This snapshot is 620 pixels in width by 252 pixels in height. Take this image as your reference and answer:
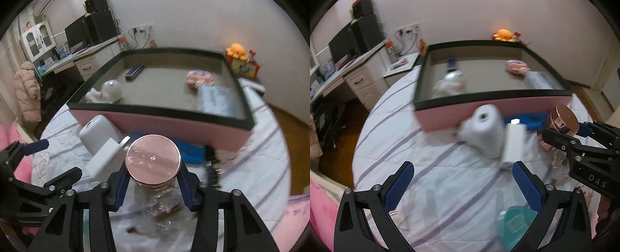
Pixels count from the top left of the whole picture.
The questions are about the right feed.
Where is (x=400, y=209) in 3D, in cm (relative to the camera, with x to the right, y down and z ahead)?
(-7.9, 10.4, 11.0)

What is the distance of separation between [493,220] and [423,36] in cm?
138.0

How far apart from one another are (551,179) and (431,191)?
16.3 centimetres

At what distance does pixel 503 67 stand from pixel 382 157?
0.32m

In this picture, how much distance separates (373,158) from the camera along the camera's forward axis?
0.15m

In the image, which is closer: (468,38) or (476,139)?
(476,139)

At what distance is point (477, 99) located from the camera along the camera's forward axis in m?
0.14

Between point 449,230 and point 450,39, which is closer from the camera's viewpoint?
point 449,230

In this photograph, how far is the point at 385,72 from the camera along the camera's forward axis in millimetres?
889

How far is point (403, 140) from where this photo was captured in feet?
0.55

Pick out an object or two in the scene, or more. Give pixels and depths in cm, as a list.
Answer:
- jar (563,120): 10.2 cm
- white charger block (513,143): 12.2 cm
- teal case (515,222): 8.0 cm

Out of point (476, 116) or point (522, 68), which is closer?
point (476, 116)

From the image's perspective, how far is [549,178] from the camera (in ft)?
0.40

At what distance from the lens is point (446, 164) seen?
146 millimetres

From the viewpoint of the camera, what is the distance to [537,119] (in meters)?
0.16

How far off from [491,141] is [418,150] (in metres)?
0.10

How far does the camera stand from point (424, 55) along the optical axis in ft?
0.71

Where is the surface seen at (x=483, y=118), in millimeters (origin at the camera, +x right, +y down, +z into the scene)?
(23, -10, 131)
